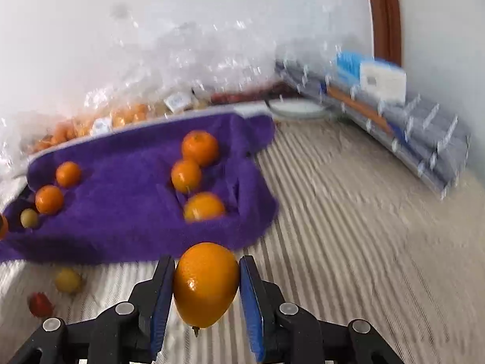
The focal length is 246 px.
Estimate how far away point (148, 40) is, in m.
0.414
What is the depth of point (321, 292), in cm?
15.5
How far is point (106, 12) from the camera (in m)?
0.366
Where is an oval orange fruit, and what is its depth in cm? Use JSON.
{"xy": [206, 284], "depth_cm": 10.1}
